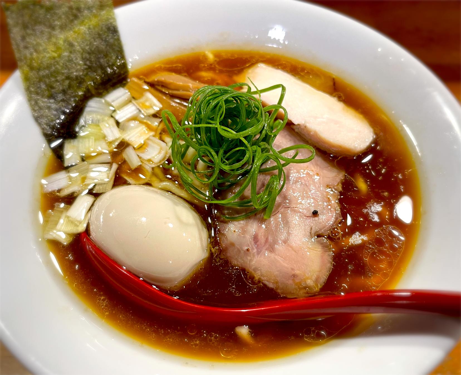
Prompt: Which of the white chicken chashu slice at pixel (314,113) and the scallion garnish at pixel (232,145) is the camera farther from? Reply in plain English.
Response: The farther one is the white chicken chashu slice.

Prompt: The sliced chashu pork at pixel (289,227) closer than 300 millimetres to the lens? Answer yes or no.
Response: yes

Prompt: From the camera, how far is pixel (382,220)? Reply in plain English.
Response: Its depth is about 180 millimetres.

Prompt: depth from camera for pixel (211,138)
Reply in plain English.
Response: It's 164 millimetres away.

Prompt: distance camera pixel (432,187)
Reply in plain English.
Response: It's roughly 175 millimetres from the lens.

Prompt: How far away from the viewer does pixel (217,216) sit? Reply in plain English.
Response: The depth is 177 millimetres.

